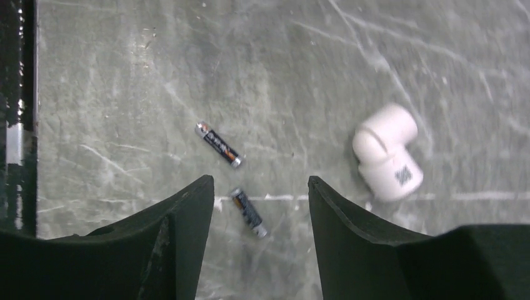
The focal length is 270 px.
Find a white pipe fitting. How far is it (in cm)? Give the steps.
Position in the image: (390, 172)
Endpoints: (377, 112), (402, 197)
Apparent size = √((402 − 377)² + (197 − 112)²) = 89 px
Actual size ≈ 6.4 cm
Depth = focal length × actual size ÷ apparent size = 270 × 6.4 ÷ 89 = 19.4 cm
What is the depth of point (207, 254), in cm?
21.1
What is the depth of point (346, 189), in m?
0.223
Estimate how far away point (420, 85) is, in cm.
22.9
